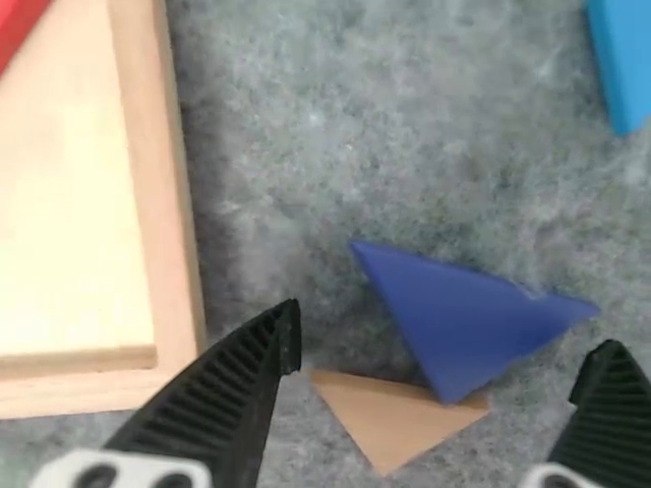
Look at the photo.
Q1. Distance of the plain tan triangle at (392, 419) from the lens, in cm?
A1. About 11.9 cm

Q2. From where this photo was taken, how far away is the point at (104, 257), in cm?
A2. About 11.7 cm

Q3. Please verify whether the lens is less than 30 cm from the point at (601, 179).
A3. Yes

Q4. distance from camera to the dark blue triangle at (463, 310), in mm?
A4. About 113 mm

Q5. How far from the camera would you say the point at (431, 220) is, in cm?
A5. About 11.8 cm

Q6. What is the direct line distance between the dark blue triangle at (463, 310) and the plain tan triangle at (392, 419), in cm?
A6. About 3.4 cm

